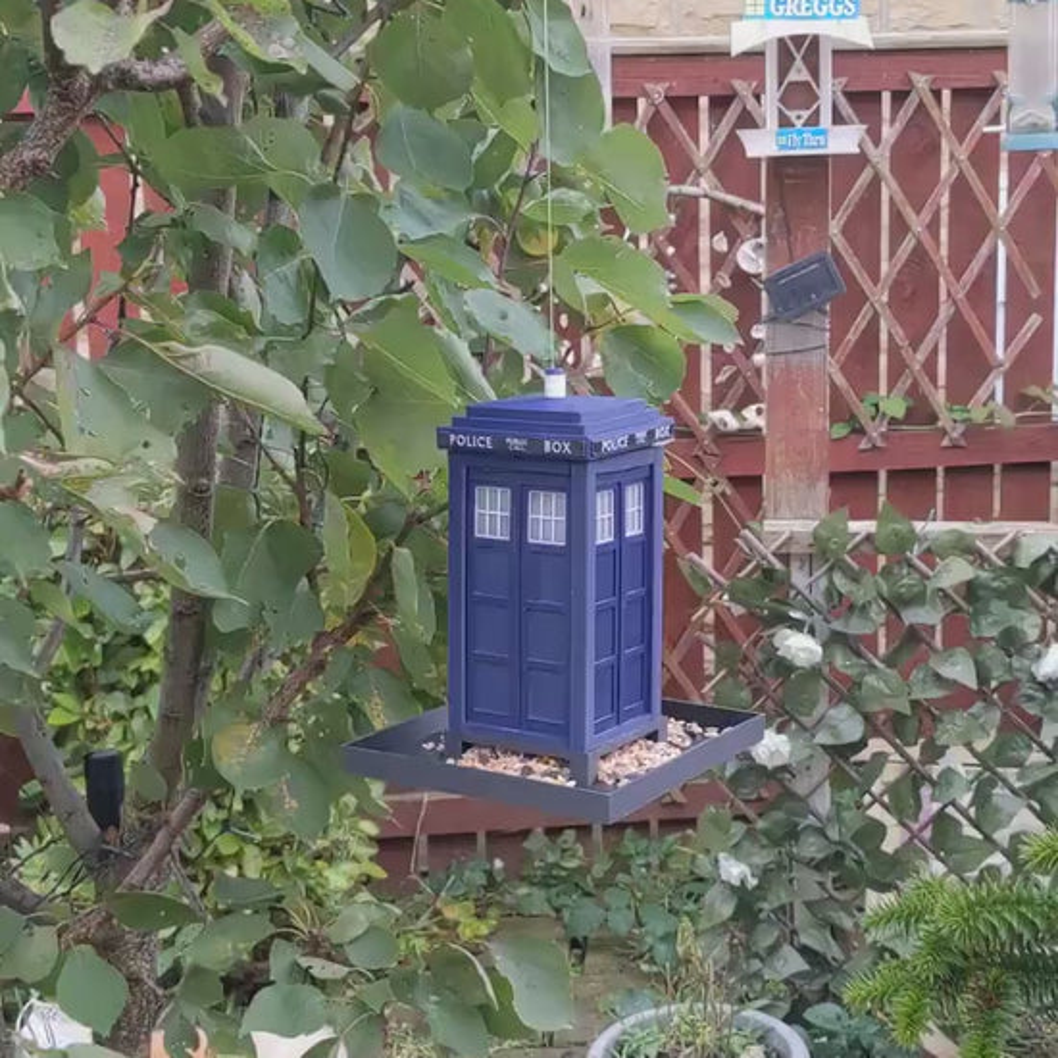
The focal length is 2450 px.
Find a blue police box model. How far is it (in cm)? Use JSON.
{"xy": [554, 576], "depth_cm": 191.4}
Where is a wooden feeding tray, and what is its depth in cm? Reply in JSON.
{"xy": [549, 797], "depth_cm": 184.8}
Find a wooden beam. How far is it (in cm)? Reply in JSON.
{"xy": [845, 68], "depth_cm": 462.0}
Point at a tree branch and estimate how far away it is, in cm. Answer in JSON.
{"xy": [195, 504], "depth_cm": 206.1}
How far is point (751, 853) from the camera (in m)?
3.498
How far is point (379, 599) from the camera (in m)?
1.928
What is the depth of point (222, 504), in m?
1.950
